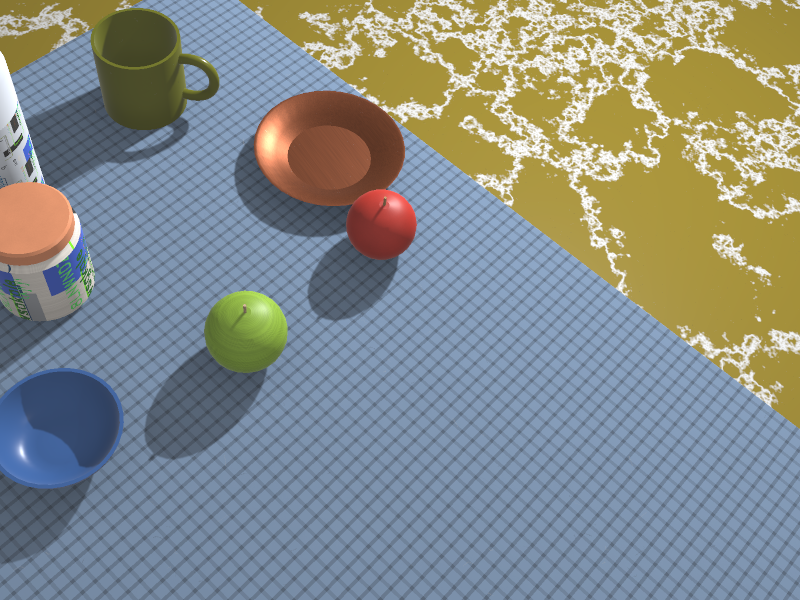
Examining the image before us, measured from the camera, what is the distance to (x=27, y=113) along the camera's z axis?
94.4 cm

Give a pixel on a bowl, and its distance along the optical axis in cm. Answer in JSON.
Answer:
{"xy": [58, 428], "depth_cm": 77.2}

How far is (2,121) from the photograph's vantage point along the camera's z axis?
737mm

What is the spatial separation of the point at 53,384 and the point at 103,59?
0.306 m

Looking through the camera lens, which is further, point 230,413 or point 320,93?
point 320,93

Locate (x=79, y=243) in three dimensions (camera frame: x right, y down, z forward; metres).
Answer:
(-0.259, -0.046, 0.784)

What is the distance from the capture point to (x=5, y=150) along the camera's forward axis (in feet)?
2.487

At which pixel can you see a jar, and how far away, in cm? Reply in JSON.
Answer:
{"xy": [42, 253], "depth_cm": 75.0}

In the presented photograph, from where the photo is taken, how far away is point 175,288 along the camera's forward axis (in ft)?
2.810

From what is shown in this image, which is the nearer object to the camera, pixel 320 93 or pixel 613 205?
pixel 320 93

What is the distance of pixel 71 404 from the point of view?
2.562 feet

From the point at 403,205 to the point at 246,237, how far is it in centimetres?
15.0

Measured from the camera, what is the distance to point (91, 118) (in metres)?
0.949

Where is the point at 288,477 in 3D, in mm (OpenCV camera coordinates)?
(-89, 142, 774)

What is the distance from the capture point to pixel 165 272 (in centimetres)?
86.4

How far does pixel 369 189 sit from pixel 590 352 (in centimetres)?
25.6

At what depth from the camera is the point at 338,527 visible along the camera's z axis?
2.483ft

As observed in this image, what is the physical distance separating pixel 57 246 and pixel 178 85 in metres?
0.245

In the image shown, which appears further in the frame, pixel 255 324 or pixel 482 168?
pixel 482 168
